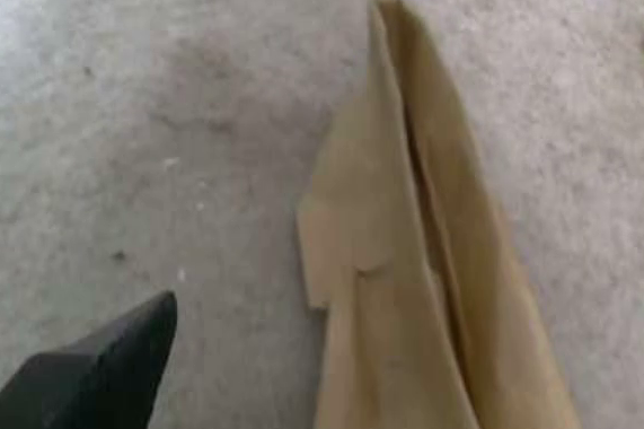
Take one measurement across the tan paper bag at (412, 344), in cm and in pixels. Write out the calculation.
True span ≈ 8.2 cm
Endpoints: (324, 360), (540, 322)
Span in the image = √((540 - 324)² + (360 - 322)²) = 219 px
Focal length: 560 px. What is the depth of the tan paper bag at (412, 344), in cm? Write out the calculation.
Distance = focal length × true span / span in the image = 560 × 8.2 / 219 = 21.0 cm
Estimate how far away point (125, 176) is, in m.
0.242
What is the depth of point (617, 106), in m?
0.300
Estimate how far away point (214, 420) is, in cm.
20.2
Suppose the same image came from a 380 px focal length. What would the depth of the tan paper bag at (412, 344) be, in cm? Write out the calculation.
Distance = focal length × true span / span in the image = 380 × 8.2 / 219 = 14.2 cm
